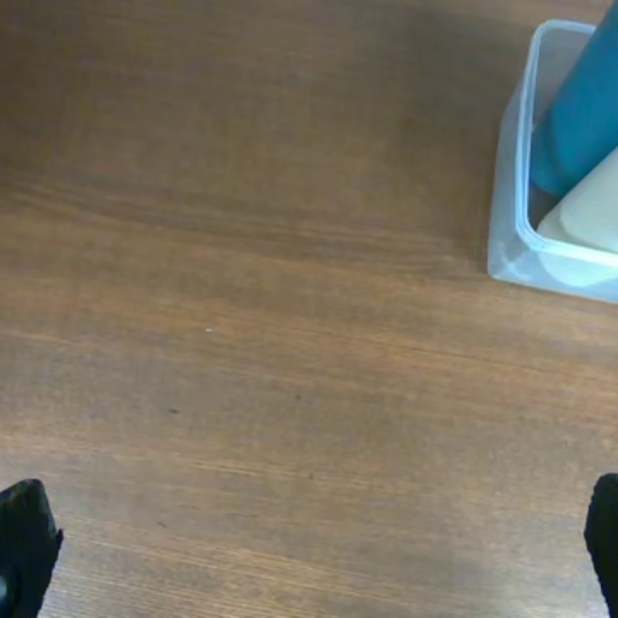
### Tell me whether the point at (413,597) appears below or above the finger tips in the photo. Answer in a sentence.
In the photo, the point at (413,597) is below the finger tips.

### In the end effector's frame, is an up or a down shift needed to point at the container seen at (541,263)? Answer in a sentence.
In the gripper's frame, pointing straight at the container seen at (541,263) requires the gripper to move down.

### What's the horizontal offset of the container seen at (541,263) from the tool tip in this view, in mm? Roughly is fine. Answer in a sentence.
Centering the tool tip on the container seen at (541,263) calls for a sideways translation of 151mm right.

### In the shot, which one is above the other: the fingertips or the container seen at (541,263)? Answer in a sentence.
The container seen at (541,263) appears above the fingertips in the shot.

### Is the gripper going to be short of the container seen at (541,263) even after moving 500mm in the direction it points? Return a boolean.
False

